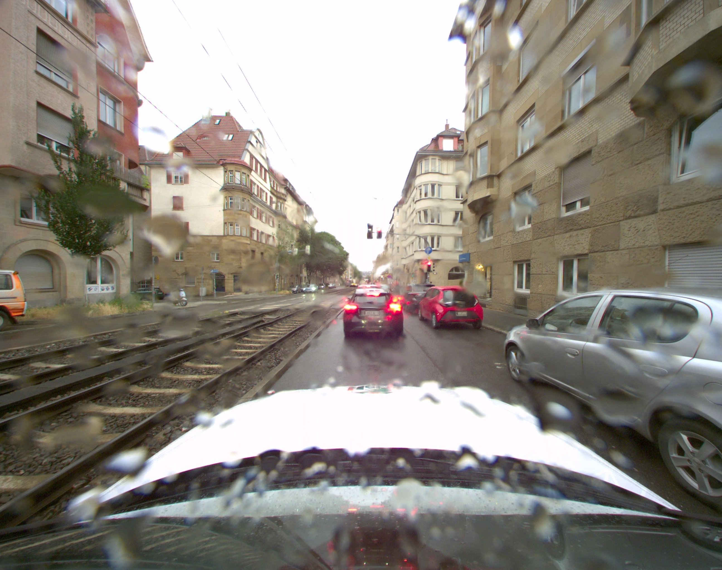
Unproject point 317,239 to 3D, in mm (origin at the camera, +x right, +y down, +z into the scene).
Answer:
(-10753, -9536, 59595)

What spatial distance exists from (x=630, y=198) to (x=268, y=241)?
143 feet

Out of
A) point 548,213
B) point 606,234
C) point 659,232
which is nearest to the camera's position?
point 659,232

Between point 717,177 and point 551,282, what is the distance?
202 inches

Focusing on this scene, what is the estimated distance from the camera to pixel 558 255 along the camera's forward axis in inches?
382

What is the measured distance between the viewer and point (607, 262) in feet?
25.1

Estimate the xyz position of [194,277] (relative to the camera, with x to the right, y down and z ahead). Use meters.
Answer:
(-22.11, -0.76, 34.80)

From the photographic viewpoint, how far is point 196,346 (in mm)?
6962

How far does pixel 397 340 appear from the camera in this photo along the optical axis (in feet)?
24.7

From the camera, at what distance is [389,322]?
7630mm

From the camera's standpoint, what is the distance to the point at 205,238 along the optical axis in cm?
3451

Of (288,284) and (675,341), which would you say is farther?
(288,284)

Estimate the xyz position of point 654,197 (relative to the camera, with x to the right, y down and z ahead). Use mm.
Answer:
(6814, -2000, 6386)

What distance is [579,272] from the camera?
8.90 metres

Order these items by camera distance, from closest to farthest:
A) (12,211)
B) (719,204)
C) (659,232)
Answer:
(719,204) < (659,232) < (12,211)

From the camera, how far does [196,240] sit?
3448 centimetres

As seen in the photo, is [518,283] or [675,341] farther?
[518,283]

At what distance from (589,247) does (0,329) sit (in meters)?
18.6

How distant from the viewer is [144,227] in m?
37.0

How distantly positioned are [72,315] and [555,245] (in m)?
18.8

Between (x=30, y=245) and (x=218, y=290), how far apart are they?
22471 mm

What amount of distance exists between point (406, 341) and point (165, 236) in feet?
127

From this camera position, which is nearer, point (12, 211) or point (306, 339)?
point (306, 339)
